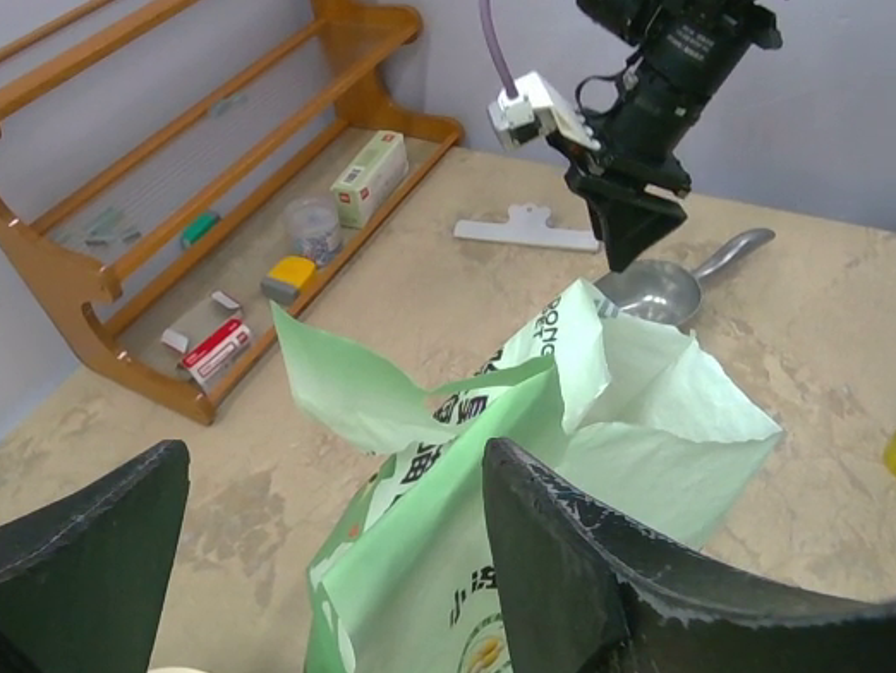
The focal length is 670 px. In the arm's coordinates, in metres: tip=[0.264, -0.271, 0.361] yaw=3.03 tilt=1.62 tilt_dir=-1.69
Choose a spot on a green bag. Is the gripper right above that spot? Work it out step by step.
Green bag: pixel (421, 658)
Spot straight below the gripper: (393, 607)
Offset right in the picture ≈ 0.003 m
Offset up in the picture ≈ -0.001 m
Picture right, in the arm's axes = (cos(yaw), sin(yaw)) = (cos(3.03), sin(3.03)) = (-0.994, 0.111)
Picture up, in the arm's axes = (-sin(yaw), cos(yaw)) = (-0.111, -0.994)
Move = offset right × picture right + offset up × picture up = 0.003 × (-0.994, 0.111) + (-0.001) × (-0.111, -0.994) = (-0.003, 0.001) m
Target = tip + move = (0.264, -0.271) + (-0.003, 0.001) = (0.261, -0.270) m
Length of the move = √((-0.003)² + 0.001²) = 0.003 m
Lined up (within 0.02 m)? 0.003 < 0.02, so yes
